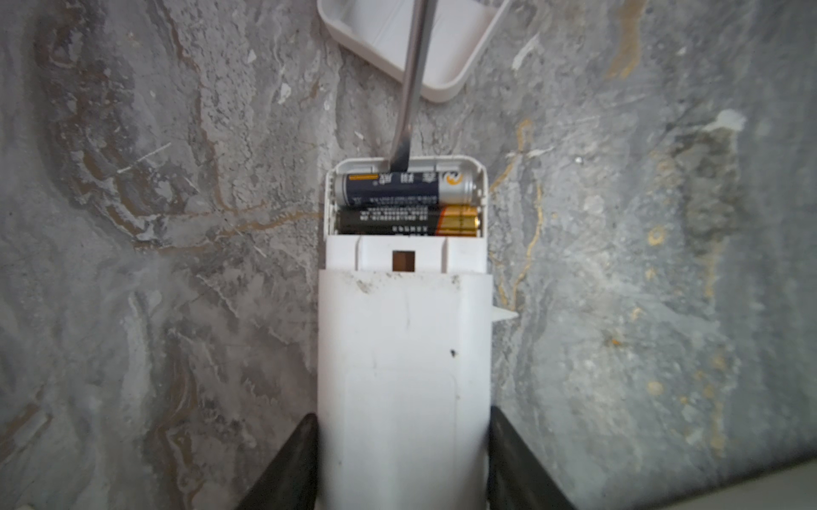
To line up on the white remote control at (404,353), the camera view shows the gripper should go up.
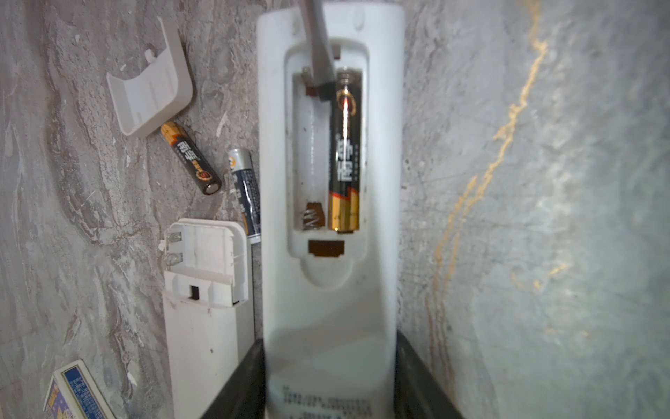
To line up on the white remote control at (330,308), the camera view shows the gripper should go up.
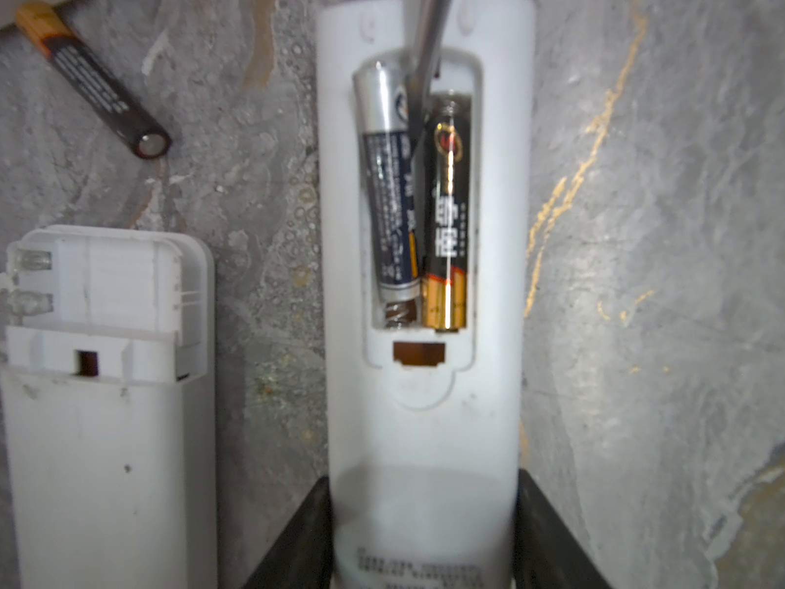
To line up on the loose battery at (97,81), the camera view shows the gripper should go up.
